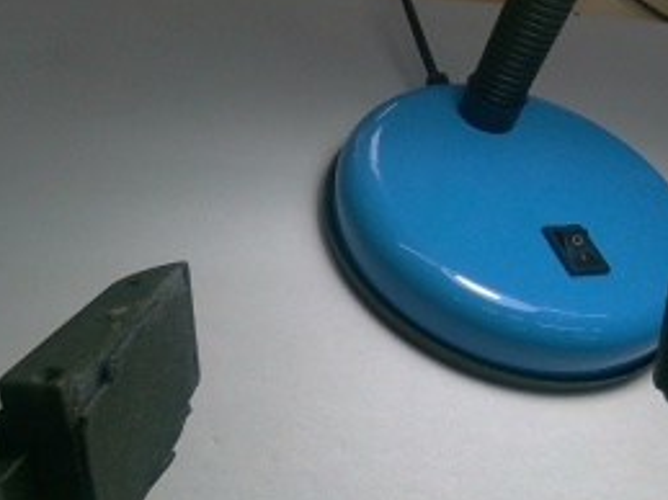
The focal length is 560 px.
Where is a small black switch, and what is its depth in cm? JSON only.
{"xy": [568, 238], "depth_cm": 18.4}
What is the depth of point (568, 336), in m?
0.17
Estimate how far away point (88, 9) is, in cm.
26.7
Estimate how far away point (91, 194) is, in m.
0.19
